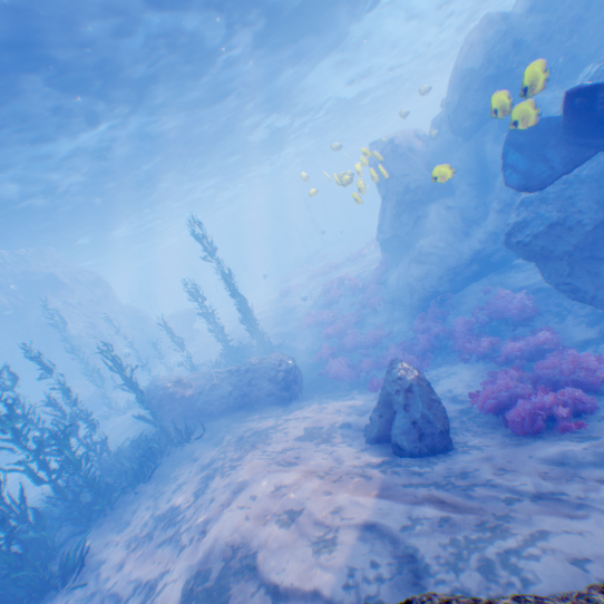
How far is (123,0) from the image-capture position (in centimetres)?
1083

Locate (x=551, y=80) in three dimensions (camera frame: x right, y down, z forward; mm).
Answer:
(10129, -8955, 14717)

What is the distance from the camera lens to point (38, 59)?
11.3 metres

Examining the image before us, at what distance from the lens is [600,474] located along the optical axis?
15.2ft

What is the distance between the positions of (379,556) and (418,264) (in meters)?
14.0

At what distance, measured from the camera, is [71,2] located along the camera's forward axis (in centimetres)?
1005

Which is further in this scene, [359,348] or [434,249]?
[359,348]

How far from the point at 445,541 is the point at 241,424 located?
8895 millimetres

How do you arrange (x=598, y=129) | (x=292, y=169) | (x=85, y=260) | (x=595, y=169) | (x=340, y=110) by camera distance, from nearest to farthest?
(x=598, y=129)
(x=595, y=169)
(x=340, y=110)
(x=85, y=260)
(x=292, y=169)

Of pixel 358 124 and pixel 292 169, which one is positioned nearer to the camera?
pixel 358 124

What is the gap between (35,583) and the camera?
7.77 meters

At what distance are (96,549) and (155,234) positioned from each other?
146 feet

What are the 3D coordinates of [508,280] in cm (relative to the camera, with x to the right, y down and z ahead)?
(840, -86, 1445)

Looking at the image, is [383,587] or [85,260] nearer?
[383,587]

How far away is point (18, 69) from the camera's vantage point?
11.2m

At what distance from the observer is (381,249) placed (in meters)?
22.1

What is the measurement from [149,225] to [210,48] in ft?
96.1

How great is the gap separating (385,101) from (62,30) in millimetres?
38510

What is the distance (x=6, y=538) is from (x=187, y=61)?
1711 cm

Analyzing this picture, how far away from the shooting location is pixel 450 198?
668 inches

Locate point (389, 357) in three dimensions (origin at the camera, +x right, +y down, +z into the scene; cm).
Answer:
(378, 240, 1525)

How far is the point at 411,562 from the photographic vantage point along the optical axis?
150 inches

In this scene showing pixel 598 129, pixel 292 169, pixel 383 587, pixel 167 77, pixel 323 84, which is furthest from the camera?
pixel 292 169
